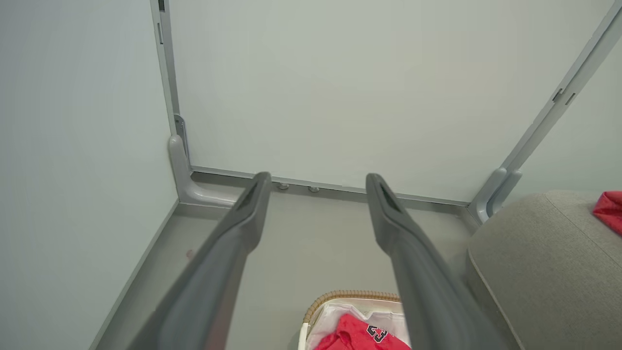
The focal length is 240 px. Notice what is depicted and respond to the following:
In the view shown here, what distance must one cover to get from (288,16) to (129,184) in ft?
1.446

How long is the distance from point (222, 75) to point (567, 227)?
2.506 feet

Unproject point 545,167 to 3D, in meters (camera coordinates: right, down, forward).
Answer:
(0.776, 0.004, 0.756)

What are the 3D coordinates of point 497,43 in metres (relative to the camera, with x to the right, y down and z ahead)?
(0.435, -0.288, 0.536)

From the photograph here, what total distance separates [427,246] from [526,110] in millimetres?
818

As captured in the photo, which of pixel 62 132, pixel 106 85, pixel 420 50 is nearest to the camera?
pixel 62 132

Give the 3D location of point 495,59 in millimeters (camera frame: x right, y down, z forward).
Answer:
(445, -261, 558)

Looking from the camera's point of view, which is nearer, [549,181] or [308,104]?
[308,104]

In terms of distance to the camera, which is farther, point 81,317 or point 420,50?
point 420,50

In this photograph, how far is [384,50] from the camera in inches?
21.12

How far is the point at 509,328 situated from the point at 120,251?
2.416 feet

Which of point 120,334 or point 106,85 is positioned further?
point 120,334

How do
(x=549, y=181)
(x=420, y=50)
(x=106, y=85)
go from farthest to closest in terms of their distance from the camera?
(x=549, y=181) > (x=420, y=50) > (x=106, y=85)

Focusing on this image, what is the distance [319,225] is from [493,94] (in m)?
0.595

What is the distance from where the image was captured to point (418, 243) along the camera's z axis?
7.1cm

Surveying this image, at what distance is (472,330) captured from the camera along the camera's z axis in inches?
1.94

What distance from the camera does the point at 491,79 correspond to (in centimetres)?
58.6

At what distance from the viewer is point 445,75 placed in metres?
0.576

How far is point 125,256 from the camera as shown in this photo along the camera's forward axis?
0.396 m

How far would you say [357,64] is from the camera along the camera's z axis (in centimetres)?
55.1

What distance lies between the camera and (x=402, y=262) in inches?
2.80

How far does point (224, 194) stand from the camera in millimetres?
616

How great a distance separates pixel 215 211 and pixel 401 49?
25.35 inches
